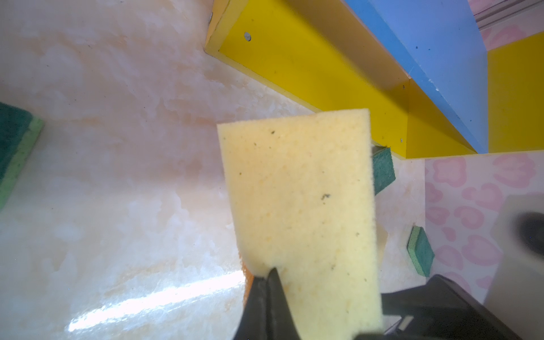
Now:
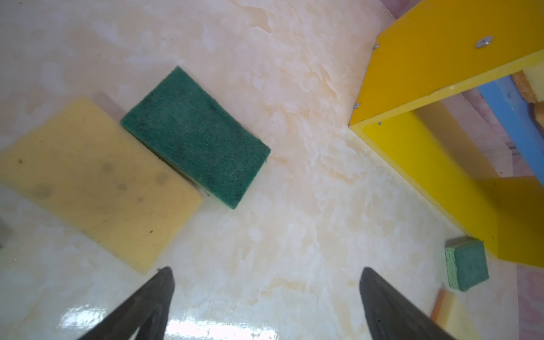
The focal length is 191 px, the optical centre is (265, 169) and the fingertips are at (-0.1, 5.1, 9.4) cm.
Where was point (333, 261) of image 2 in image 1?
[212, 222]
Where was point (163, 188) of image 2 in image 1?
out of view
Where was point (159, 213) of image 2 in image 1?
out of view
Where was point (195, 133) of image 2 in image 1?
out of view
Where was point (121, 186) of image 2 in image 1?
out of view
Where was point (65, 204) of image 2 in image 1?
out of view
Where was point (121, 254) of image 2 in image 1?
out of view
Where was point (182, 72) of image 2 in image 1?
out of view
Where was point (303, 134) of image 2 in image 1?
[121, 75]
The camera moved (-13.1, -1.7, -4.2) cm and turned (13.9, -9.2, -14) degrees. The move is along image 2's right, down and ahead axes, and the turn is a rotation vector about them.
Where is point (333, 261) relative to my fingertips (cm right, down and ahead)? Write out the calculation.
Same point in image 1: (212, 222)
Lens distortion: small
Corrected for the turn = (212, 222) rotated by (-13.9, 9.2, 14) degrees = (223, 261)
Parallax in x = 223 − 333 = -110 px
Pixels from centre = 223 − 265 = -42 px
Depth = (focal length × move right − pixels from centre × move ahead) ÷ parallax = (191 × (-13.1) − (-42) × (-4.2)) ÷ (-110) = (-2502.1 − 176.4) ÷ (-110) = -2678.5 ÷ (-110) = 24.4 cm
Right of the camera ≈ 8.7 cm
Down from the camera ≈ 11.0 cm
Offset = (right, down, depth) − fingertips = (8.7, 11.0, 24.4) − (-0.1, 5.1, 9.4) = (8.8, 5.9, 15.0) cm
Would closing now pinch that exact spot? no
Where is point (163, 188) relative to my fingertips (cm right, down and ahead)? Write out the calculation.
Same point in image 1: out of view, so can't triangulate
Depth ≈ 15.4 cm
Right of the camera = (x − centre x) × depth ÷ focal length = (163 − 265) × 15.4 ÷ 191 = -8.2 cm
Down from the camera = (y − centre y) × depth ÷ focal length = (188 − 169) × 15.4 ÷ 191 = 1.5 cm
Offset = (right, down, depth) − fingertips = (-8.2, 1.5, 15.4) − (-0.1, 5.1, 9.4) = (-8.1, -3.6, 6.0) cm
Would closing now pinch that exact spot? no
